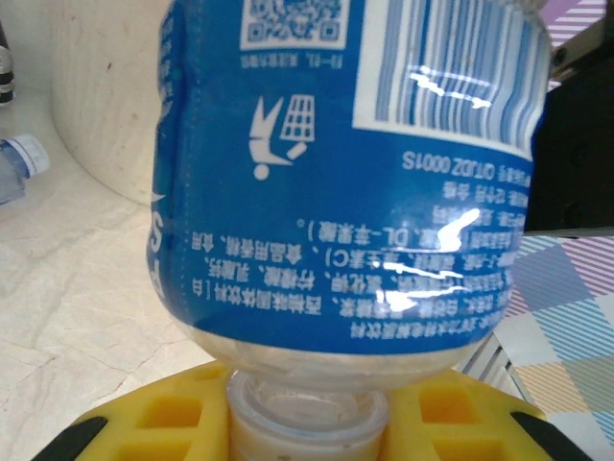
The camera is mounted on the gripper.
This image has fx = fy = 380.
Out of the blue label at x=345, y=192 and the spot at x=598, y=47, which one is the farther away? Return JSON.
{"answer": "spot at x=598, y=47"}
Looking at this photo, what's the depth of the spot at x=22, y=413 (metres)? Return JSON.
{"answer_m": 0.265}
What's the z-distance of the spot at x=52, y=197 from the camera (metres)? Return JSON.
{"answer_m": 0.328}
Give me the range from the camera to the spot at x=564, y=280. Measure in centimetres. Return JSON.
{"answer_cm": 54.3}
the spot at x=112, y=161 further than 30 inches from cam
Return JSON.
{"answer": false}
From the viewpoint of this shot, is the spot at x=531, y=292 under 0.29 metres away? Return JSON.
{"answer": false}
